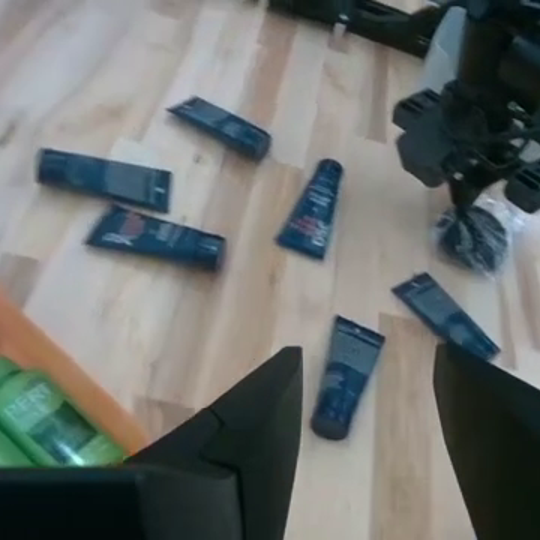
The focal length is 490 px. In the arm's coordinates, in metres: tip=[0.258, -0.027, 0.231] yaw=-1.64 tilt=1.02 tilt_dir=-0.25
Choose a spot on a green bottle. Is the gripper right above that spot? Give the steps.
Green bottle: at (29, 407)
Spot straight below the gripper: (233, 537)
Gap right in the image ≈ -0.129 m
Gap up in the image ≈ 0.055 m
Image right, in the arm's axes = (cos(yaw), sin(yaw)) = (cos(-1.64), sin(-1.64)) = (-0.069, -0.998)
Image up, in the arm's axes = (-sin(yaw), cos(yaw)) = (0.998, -0.069)
Move = gap right × image right + gap up × image up = -0.129 × (-0.069, -0.998) + 0.055 × (0.998, -0.069) = (0.064, 0.125) m
Goal = tip + move = (0.258, -0.027) + (0.064, 0.125) = (0.322, 0.098) m
Distance to move = √(0.064² + 0.125²) = 0.140 m
Lined up (within 0.02 m)? 0.140 ≥ 0.02, so no
